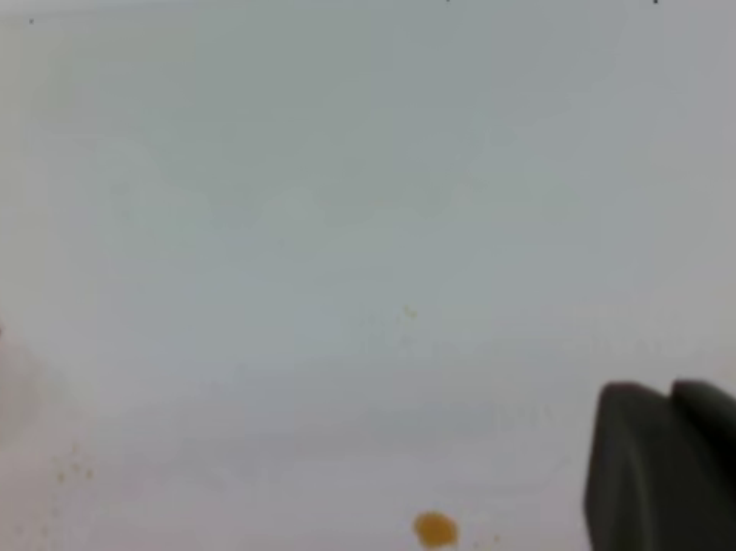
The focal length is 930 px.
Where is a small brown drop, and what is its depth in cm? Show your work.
Location: (436, 527)
Edge pixels: (413, 530), (458, 530)
Apparent size = 458 - 413 = 45 px
Physical size: about 1.3 cm
Distance = focal length * physical size / apparent size = 930 * 1.3 / 45 = 26.9 cm
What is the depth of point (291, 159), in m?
0.412
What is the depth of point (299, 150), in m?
0.417
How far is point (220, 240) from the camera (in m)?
0.372
